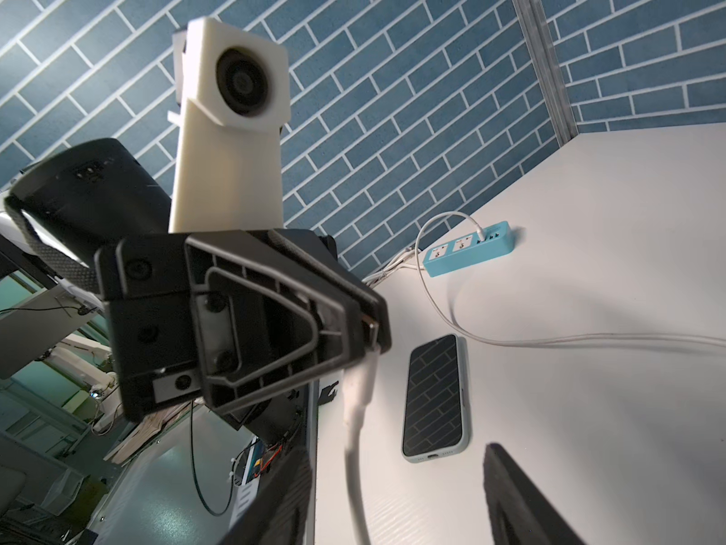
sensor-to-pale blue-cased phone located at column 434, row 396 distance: 0.332 m
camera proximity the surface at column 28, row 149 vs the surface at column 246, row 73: The surface at column 246, row 73
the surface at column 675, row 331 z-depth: 0.237 m
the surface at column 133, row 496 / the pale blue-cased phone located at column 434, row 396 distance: 0.671 m
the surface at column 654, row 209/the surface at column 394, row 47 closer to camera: The surface at column 654, row 209
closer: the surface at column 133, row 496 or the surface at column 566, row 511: The surface at column 566, row 511
